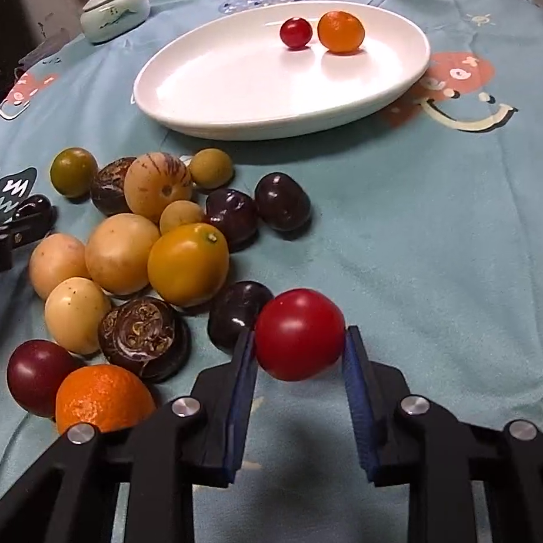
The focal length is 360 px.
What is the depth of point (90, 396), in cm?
11.1
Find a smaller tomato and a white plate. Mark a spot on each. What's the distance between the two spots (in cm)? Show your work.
Smaller tomato: at (301, 328), depth ≈ 11.0 cm
White plate: at (226, 81), depth ≈ 29.8 cm
Gap in the image plane ≈ 18.7 cm
Depth gap = 29.8 - 11.0 = 18.8 cm
Distance = √(gap in the image plane² + depth gap²) = √(18.7² + 18.8²) = 26.5 cm
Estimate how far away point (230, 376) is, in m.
0.09
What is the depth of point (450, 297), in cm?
15.4
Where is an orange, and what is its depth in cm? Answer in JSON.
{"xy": [108, 397], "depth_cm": 11.4}
